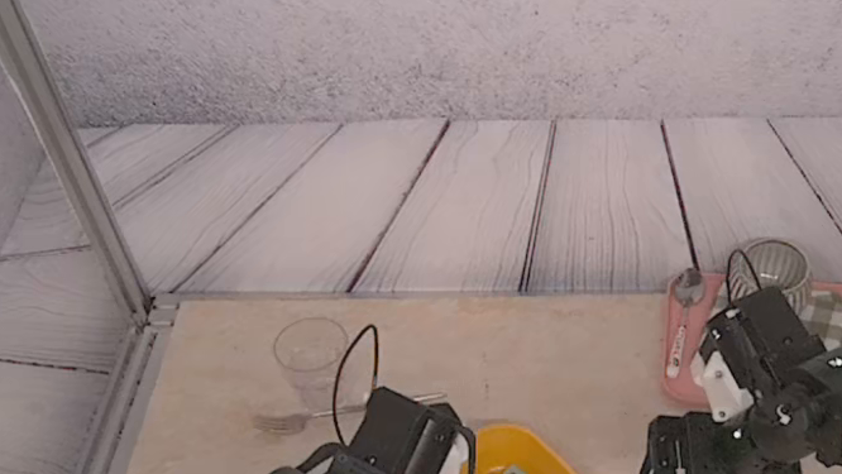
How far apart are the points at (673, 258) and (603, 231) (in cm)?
10.2
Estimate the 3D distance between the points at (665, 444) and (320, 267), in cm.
62.2
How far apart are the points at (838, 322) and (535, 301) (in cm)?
38.3
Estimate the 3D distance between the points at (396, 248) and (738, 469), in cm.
60.8
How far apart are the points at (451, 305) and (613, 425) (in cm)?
27.9
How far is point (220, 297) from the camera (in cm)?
126.1
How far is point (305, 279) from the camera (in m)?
1.26
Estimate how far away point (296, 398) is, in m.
1.10
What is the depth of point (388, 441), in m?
0.62
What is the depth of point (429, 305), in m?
1.24
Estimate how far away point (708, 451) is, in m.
0.79
